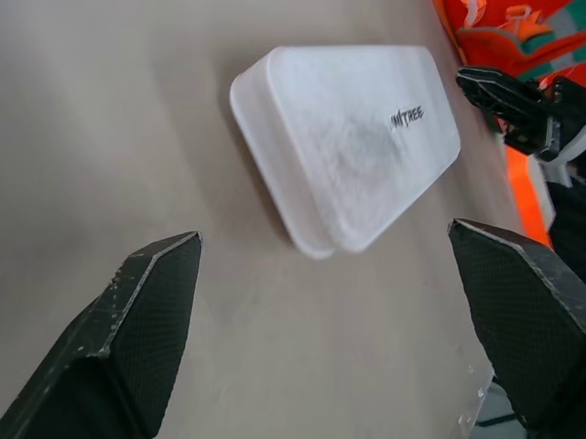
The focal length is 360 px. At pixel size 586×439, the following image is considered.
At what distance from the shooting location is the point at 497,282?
0.078m

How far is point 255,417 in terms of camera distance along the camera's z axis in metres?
0.128

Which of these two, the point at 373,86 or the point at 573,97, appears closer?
the point at 373,86

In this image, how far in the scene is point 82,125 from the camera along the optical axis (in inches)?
4.28

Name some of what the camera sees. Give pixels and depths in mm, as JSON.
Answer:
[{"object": "box", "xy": [352, 137], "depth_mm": 159}]

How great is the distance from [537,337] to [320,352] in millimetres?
106

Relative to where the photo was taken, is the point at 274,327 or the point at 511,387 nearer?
the point at 511,387

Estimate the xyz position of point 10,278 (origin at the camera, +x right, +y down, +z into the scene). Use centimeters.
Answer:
(-7.1, 1.5, 8.9)

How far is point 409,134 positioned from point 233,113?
108 millimetres

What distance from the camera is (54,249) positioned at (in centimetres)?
9.7

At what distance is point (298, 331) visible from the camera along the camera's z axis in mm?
153

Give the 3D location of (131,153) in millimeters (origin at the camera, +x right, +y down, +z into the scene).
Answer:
(-53, -22, 118)

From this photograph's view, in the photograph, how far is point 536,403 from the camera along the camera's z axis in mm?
65

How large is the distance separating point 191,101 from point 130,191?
46 mm

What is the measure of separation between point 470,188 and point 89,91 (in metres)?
0.342

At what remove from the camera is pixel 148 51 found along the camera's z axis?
0.130m

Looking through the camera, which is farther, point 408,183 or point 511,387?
point 408,183

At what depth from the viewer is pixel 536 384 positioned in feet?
0.213
